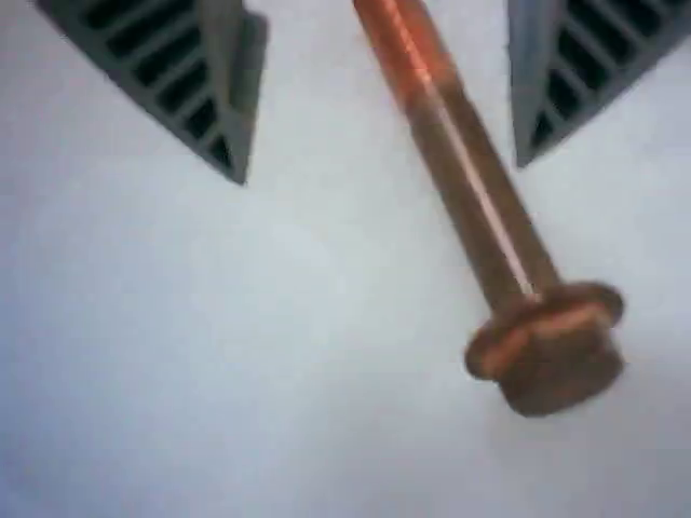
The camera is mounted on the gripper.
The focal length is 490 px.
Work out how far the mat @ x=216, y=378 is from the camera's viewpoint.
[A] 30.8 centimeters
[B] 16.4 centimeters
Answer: B
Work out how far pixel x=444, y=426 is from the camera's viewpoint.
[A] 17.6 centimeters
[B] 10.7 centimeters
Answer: A
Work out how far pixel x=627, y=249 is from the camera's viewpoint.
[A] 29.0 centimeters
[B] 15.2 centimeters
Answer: B
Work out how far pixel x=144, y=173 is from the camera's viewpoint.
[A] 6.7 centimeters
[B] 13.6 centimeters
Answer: B
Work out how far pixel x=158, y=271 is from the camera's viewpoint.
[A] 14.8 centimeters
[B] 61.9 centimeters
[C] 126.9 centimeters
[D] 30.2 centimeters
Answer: A
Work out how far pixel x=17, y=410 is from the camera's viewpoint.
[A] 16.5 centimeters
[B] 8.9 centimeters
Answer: A
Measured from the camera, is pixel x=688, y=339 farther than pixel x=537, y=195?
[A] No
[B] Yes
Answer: B
